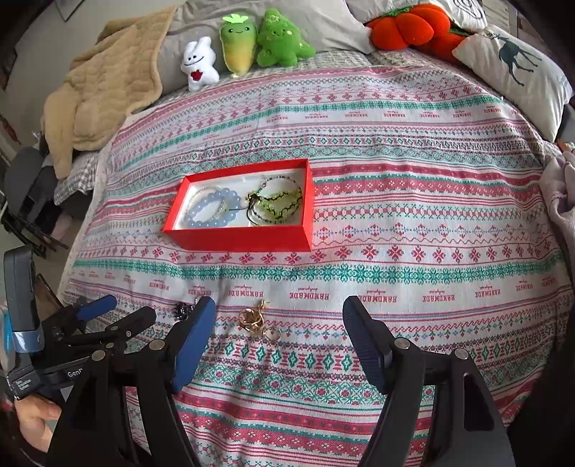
(1) Estimate the distance that separates the surface at (359, 273) and the surface at (109, 160). In centimeters, please.
Solution: Just about 82.9 cm.
(2) Depth ordering question: the surface at (266, 54) in front of the surface at (359, 273) relative to the camera? Answer yes or no.
Solution: No
(3) how far away is the surface at (266, 54) from the surface at (303, 100)
In centimeters, please.
Solution: I'd say 29.7 cm.
(4) Which is farther away in this picture, the surface at (320, 95) or the surface at (214, 188)?
Solution: Probably the surface at (320, 95).
